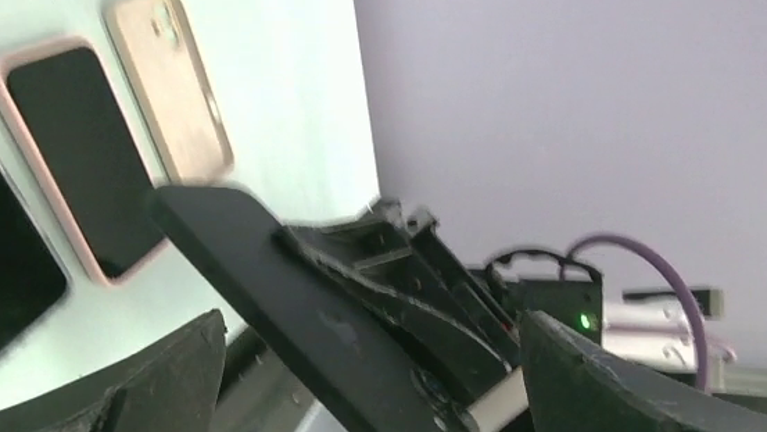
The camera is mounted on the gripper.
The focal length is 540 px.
Vertical direction in the photo, the black phone at (71, 128) to the pink-cased phone at (6, 63): up.
To sit at the horizontal centre of the frame, the black phone at (71, 128) should move right.
With the camera unmoved, the horizontal direction the pink-cased phone at (6, 63) must move in to be centred is right.
